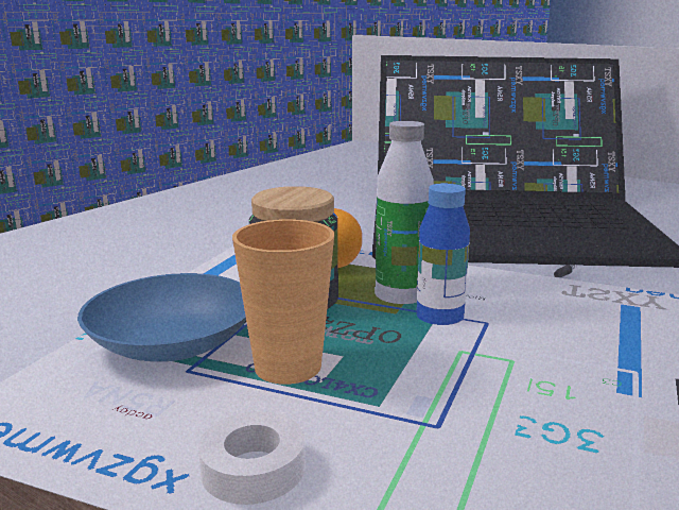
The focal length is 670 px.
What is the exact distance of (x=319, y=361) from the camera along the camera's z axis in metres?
0.49

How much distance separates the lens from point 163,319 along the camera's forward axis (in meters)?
0.57

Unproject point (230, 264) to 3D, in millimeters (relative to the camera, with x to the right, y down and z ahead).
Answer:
(-114, 9, 706)

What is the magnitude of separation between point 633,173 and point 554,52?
238mm

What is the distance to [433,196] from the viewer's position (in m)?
0.54

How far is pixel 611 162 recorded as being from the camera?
2.970ft

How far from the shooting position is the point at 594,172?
904 mm

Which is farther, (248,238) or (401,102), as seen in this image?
(401,102)

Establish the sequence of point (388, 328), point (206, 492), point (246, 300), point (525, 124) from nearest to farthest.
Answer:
point (206, 492), point (246, 300), point (388, 328), point (525, 124)

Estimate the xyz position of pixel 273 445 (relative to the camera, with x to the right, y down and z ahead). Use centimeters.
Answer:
(-4.0, 11.5, 40.3)

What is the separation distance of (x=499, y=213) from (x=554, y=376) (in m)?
0.38

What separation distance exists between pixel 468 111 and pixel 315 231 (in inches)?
20.44

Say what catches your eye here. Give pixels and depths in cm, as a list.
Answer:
- bowl (164, 316): 57.5 cm
- laptop (527, 156): 91.5 cm
- bottle (401, 213): 57.9 cm

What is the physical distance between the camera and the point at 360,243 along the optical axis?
0.68 m

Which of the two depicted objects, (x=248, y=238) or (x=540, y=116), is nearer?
(x=248, y=238)

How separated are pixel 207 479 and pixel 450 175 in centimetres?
63.5

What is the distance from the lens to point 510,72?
940 mm

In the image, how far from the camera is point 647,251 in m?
0.70
